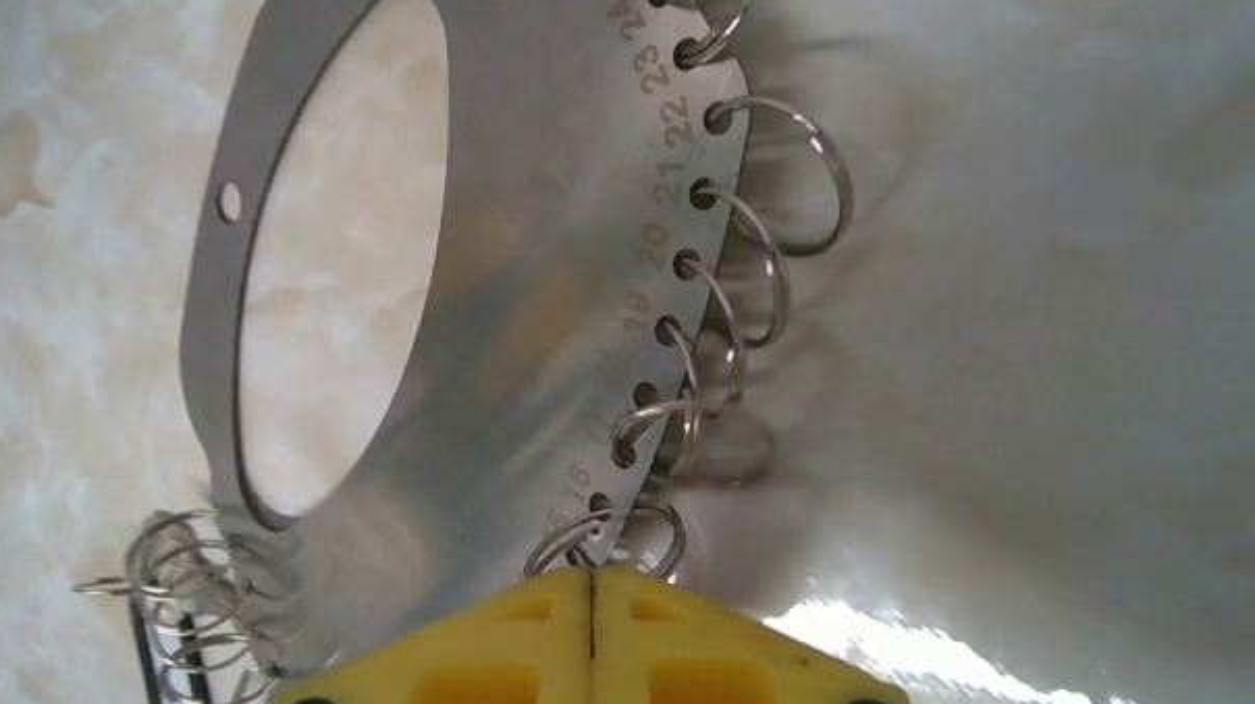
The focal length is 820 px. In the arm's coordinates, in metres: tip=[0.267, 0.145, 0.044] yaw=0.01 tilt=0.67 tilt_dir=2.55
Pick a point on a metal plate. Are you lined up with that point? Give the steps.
Metal plate: pixel (578, 142)
Going straight down, the gripper lands at: (718, 522)
Offset right in the image ≈ -0.019 m
Offset up in the image ≈ 0.056 m
Image right, in the arm's axes = (cos(yaw), sin(yaw)) = (cos(0.01), sin(0.01)) = (1.000, 0.010)
Image up, in the arm's axes = (-sin(yaw), cos(yaw)) = (-0.010, 1.000)
Move = offset right × image right + offset up × image up = -0.019 × (1.000, 0.010) + 0.056 × (-0.010, 1.000) = (-0.020, 0.056) m
Target = tip + move = (0.267, 0.145) + (-0.020, 0.056) = (0.247, 0.201) m
Length of the move = √((-0.020)² + 0.056²) = 0.059 m
Lined up (within 0.02 m)? 0.059 ≥ 0.02, so no
